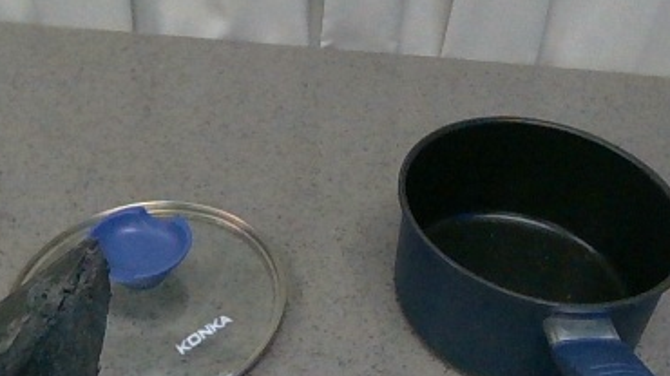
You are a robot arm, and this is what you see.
the pot at <545, 241> fingertip range (meters) ... 0.433
side offset from the fingertips to the lid at <187, 335> (meters) ... left by 0.099
depth at the lid at <187, 335> (meters) ... 0.428
in-hand camera vertical offset from the gripper axis to the lid at <187, 335> (meters) ... down by 0.251
